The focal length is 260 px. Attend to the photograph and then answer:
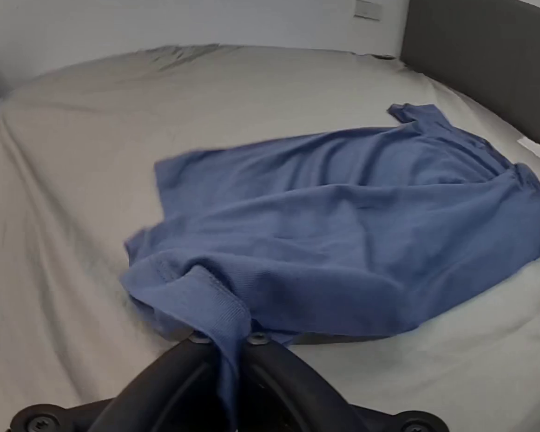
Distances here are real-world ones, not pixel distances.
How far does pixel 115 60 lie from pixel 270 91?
2.635 ft

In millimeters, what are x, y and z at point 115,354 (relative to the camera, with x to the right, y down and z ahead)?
(-111, 106, 156)

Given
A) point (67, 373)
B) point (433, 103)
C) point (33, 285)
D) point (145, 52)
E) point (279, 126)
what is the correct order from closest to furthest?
point (67, 373)
point (33, 285)
point (279, 126)
point (433, 103)
point (145, 52)

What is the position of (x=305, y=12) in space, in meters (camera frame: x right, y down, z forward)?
(0.206, -0.972, 1.028)

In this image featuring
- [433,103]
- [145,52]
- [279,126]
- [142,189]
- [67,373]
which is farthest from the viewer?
[145,52]

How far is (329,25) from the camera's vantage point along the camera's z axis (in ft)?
3.60

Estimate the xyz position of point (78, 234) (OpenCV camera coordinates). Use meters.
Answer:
(-0.199, 0.022, 0.229)

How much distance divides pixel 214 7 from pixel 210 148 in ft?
3.32

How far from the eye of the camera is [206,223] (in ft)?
0.84

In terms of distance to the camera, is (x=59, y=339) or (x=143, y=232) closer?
(x=59, y=339)

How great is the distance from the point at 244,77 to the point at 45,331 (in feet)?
2.29

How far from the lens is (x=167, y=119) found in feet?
1.41

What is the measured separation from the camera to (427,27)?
97.8 centimetres

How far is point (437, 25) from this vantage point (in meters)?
0.91

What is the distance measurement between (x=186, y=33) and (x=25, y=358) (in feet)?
4.20

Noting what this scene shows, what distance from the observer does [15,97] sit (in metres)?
0.60

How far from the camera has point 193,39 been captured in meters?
1.00

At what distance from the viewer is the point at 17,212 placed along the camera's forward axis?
235mm

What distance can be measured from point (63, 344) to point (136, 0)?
128.3 cm

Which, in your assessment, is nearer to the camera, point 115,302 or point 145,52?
point 115,302

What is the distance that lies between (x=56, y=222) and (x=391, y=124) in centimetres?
59.1

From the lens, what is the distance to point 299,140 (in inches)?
14.90

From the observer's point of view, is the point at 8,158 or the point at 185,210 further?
the point at 8,158
